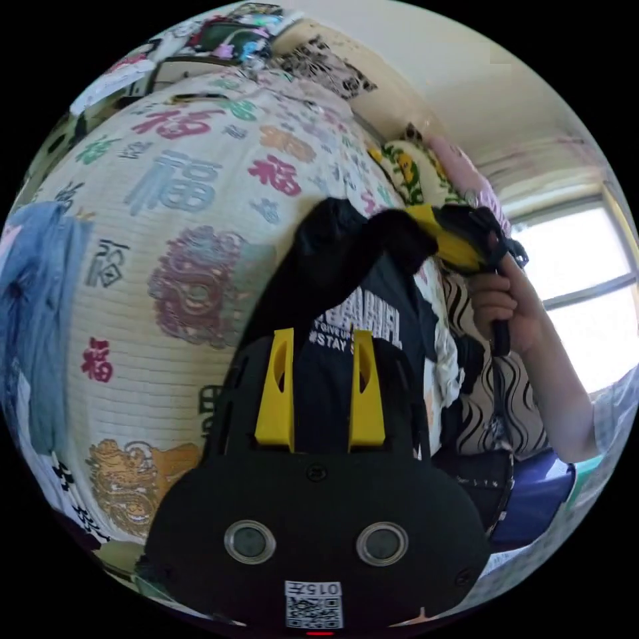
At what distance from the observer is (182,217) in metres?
0.255

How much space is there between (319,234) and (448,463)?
1.431 m

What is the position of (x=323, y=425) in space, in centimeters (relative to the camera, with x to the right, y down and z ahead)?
(0.5, 21.3, 36.8)

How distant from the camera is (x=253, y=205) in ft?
1.168

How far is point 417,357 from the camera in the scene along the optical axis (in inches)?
26.50

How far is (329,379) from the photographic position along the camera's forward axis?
0.395 m

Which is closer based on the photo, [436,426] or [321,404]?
[321,404]

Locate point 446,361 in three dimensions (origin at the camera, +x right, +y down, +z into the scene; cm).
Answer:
(63.1, 18.0, 80.9)

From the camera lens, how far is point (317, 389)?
1.225 ft

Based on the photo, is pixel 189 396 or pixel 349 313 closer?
pixel 189 396

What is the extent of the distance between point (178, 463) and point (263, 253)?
1.365 ft

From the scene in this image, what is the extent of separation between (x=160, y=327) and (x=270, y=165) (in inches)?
19.91

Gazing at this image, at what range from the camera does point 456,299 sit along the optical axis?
1.166 meters

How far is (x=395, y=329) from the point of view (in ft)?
1.950

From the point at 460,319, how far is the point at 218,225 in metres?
1.473

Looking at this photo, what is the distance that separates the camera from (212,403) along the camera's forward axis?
0.260 metres

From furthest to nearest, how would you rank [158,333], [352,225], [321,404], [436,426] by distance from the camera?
[436,426] → [352,225] → [321,404] → [158,333]

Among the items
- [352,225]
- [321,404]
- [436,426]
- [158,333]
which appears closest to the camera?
[158,333]

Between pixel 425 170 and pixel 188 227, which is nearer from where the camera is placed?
pixel 188 227

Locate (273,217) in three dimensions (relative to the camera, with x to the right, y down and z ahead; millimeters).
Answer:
(-111, -249, 383)

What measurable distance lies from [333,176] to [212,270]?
610mm

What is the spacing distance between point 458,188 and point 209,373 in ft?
5.699

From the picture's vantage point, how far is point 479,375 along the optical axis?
0.965 metres
